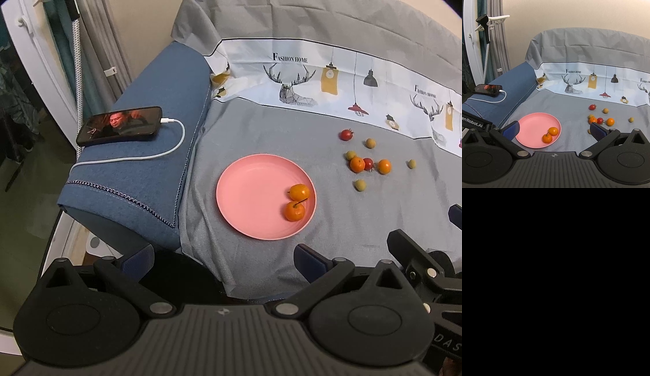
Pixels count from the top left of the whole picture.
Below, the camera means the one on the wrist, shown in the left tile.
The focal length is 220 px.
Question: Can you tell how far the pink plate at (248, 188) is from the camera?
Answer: 439 millimeters.

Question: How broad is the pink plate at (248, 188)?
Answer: 199 millimeters.

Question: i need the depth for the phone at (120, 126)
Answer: 328 millimeters.

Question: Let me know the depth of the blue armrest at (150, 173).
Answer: 319 millimeters.

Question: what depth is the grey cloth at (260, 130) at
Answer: 543 millimeters.

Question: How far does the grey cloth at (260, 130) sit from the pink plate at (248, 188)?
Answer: 192 millimeters.

